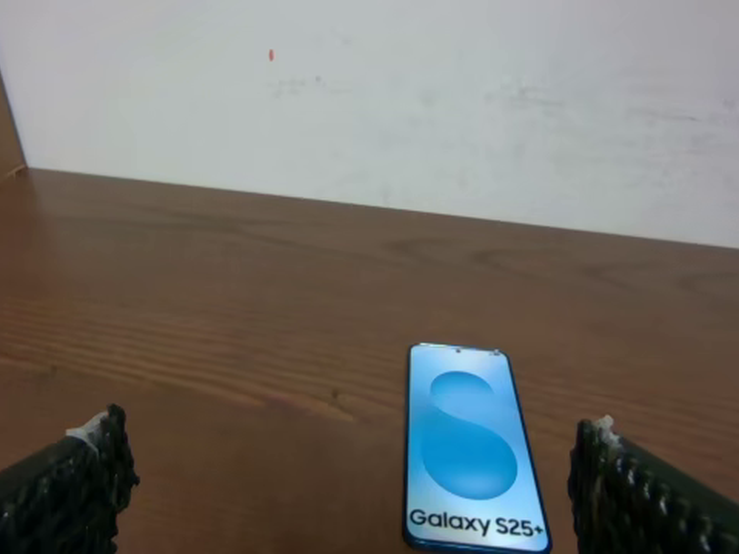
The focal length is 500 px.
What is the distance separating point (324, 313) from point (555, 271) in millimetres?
245

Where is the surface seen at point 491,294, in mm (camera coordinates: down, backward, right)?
(16, -464, 112)

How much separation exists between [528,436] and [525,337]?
10.8 centimetres

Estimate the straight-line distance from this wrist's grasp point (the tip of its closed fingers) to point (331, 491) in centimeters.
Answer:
20.1

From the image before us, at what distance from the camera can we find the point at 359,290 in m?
0.46

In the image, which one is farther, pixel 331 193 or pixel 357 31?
pixel 331 193

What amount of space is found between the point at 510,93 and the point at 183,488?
48.4cm

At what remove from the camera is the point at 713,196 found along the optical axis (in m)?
0.56

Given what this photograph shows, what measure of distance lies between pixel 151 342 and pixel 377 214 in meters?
0.32

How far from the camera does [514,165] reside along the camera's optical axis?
1.892 feet

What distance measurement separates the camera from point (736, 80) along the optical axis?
1.659ft

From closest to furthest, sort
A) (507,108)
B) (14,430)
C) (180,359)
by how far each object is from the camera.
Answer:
(14,430) < (180,359) < (507,108)

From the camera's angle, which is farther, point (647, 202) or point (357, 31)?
point (647, 202)

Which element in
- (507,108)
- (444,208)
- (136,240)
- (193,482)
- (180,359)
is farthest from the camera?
(444,208)

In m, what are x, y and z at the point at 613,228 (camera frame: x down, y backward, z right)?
(-0.058, -0.598, 0.289)

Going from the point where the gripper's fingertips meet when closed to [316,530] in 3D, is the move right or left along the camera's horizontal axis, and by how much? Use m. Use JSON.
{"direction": "left", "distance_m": 0.024}

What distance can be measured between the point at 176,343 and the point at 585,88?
473mm

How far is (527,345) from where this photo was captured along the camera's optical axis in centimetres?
40.1

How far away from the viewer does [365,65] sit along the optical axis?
0.54 m

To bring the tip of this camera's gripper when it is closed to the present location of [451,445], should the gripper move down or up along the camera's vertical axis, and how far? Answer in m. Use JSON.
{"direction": "down", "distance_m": 0.067}

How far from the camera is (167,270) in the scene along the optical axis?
465 millimetres

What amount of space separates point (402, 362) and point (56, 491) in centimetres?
30.8

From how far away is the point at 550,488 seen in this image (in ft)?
0.94

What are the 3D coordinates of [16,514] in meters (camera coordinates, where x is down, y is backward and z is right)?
(0.033, -0.068, -0.049)

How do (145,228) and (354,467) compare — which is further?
(145,228)

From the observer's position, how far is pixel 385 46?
0.53 metres

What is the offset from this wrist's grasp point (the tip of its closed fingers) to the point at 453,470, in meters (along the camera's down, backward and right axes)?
(0.076, -0.189, 0.051)
